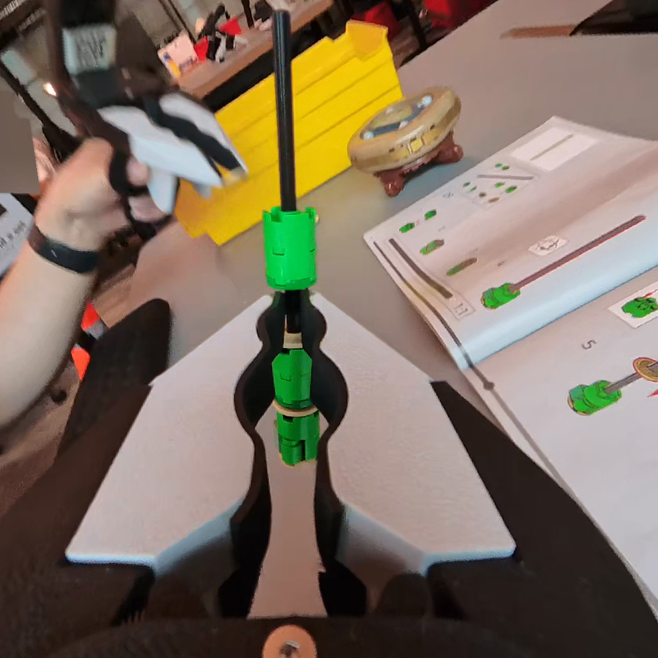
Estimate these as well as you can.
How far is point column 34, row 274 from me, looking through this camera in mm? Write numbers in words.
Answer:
Three hundred ninety-four millimetres.
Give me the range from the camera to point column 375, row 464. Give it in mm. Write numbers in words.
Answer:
Seventy-eight millimetres.
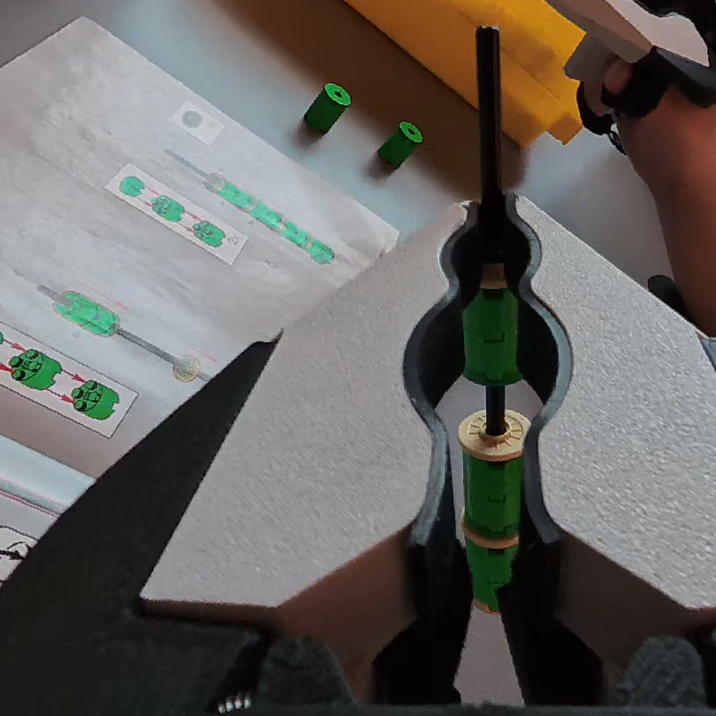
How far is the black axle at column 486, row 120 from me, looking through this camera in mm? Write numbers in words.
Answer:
One hundred twenty-four millimetres.
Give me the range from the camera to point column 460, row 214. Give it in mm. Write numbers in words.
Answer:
One hundred twenty-one millimetres.
